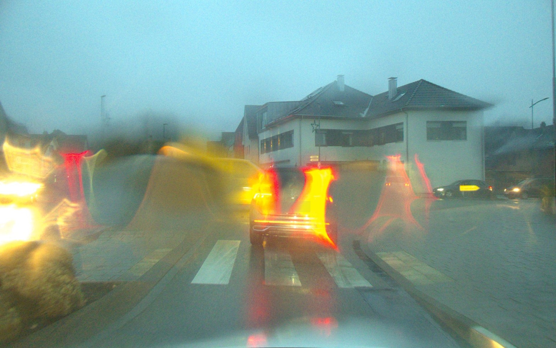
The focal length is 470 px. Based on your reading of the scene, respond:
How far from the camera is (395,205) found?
89.7 feet

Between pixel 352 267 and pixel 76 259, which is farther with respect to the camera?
pixel 352 267

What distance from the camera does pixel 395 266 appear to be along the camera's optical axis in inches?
306

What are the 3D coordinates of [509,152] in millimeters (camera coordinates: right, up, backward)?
(35312, 2683, -72739)

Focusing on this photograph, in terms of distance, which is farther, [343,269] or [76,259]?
[343,269]

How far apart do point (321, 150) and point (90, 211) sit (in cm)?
3341

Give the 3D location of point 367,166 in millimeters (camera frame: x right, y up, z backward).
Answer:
(9030, 537, -50055)

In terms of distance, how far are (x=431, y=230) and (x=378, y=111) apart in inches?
1471

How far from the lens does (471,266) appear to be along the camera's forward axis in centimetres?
738

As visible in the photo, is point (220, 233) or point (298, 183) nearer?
point (298, 183)

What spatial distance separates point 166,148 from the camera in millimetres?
12750

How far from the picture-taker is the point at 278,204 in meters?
8.95

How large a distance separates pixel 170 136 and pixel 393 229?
641 centimetres

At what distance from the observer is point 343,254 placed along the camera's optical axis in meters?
9.00

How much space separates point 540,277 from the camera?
6.45 meters

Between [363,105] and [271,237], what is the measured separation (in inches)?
1797

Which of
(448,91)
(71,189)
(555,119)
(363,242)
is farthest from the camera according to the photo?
(448,91)

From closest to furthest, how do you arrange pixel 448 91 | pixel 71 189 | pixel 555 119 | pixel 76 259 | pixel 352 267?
pixel 76 259 → pixel 352 267 → pixel 555 119 → pixel 71 189 → pixel 448 91

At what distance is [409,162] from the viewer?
42435 mm

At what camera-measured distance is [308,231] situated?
879 cm

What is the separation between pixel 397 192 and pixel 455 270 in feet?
67.4

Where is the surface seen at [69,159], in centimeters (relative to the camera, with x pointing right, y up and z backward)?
(-3230, 174, -7074)

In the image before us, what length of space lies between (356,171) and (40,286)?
40.0 metres
